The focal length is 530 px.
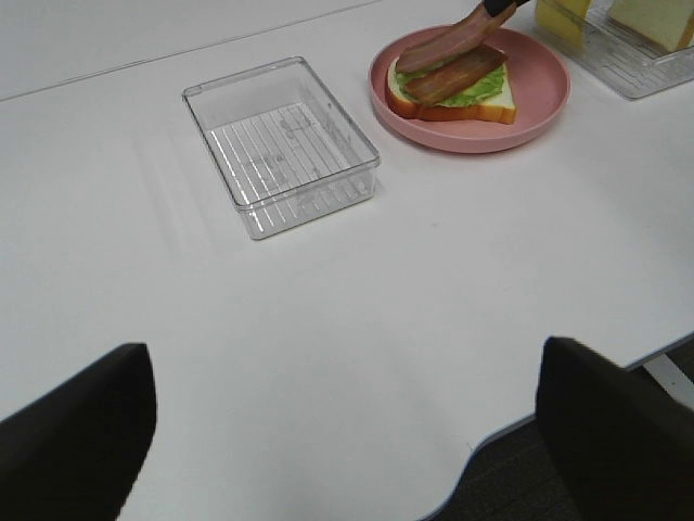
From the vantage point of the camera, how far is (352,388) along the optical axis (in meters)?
0.38

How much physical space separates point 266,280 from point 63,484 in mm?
361

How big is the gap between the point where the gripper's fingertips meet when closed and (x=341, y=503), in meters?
0.25

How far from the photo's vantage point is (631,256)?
444 millimetres

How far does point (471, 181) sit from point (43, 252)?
1.284 ft

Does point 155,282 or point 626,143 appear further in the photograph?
point 626,143

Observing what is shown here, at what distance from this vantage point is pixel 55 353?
40.8cm

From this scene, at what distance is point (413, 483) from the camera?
1.103ft

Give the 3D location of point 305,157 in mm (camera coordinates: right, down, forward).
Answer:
(-41, -80, 543)

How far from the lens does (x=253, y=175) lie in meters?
0.53

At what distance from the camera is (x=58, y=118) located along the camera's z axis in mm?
600

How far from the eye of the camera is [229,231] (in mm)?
481

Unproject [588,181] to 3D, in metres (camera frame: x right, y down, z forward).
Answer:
(0.227, -0.051, 0.503)

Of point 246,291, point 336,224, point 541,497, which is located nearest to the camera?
point 246,291

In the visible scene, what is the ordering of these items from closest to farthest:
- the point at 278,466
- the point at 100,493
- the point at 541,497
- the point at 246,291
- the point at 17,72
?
the point at 100,493 → the point at 278,466 → the point at 246,291 → the point at 17,72 → the point at 541,497

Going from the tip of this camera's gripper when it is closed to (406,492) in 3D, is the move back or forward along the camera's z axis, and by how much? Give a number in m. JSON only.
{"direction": "forward", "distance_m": 0.212}

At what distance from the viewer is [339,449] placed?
351 mm

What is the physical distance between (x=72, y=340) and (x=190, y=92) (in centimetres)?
26.4

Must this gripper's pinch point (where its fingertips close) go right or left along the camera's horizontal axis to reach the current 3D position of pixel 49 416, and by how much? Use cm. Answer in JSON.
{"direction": "left", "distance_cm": 4.7}

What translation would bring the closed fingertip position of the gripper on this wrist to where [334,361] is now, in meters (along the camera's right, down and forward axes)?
(-0.008, 0.060, 0.272)

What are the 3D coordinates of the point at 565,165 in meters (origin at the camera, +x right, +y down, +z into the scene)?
(0.212, -0.069, 0.519)

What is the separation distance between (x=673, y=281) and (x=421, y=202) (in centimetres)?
21.2

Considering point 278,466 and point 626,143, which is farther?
point 626,143

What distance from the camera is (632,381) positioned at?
0.10m

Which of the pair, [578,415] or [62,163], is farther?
[62,163]

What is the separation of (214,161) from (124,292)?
14.1 cm

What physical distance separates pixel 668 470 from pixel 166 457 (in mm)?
339
